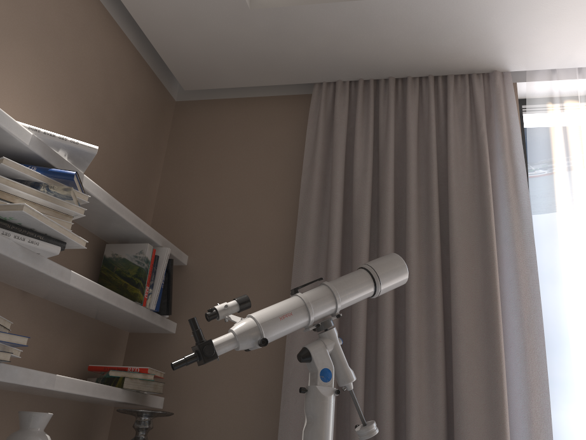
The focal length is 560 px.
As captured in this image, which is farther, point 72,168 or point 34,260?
point 72,168

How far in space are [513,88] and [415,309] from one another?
3.93 feet

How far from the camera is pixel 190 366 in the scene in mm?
2556

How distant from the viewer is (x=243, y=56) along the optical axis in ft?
9.01

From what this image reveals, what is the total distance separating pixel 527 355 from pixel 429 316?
0.39m

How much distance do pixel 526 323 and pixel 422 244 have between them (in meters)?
0.53

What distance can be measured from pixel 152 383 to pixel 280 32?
1613mm

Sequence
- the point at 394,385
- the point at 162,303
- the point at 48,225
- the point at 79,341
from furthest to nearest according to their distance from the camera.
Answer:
the point at 162,303, the point at 79,341, the point at 394,385, the point at 48,225

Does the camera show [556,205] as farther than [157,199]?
No

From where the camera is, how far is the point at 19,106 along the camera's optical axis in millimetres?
2032

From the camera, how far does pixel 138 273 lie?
2347 mm

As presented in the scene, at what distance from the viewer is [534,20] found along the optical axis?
90.6 inches

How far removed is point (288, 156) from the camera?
2.86m

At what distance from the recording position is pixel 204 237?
279cm

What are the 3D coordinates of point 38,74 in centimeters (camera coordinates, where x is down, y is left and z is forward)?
(-53, 93, 212)

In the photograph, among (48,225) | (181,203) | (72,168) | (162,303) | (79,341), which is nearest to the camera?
(48,225)

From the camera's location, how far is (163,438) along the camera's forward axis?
2463 mm

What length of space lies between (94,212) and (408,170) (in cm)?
133

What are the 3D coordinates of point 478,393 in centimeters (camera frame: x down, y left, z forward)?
(64, -68, 203)

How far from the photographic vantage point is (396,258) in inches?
74.4

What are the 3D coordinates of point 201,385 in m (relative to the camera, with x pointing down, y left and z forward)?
(0.72, 0.40, 2.51)

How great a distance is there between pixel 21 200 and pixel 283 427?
1268 mm

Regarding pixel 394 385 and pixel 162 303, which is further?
pixel 162 303
